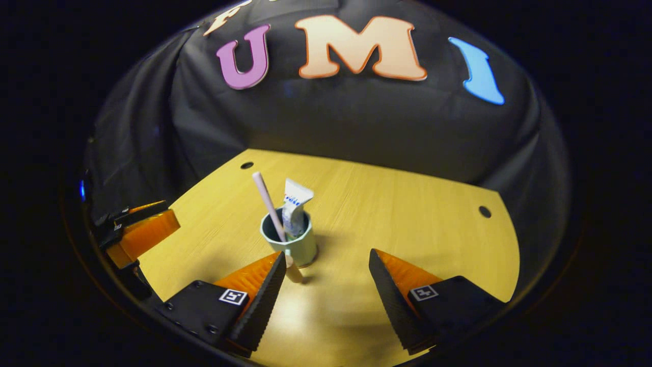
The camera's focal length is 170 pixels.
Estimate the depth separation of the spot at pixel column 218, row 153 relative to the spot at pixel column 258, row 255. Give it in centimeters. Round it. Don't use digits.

forty-one centimetres

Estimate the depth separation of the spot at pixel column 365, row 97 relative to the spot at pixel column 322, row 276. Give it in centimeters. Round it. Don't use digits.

fourteen centimetres

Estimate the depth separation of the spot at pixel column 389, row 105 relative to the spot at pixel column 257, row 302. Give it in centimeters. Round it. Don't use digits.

thirty-four centimetres

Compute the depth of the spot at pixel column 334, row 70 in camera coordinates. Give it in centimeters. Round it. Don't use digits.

thirty-seven centimetres

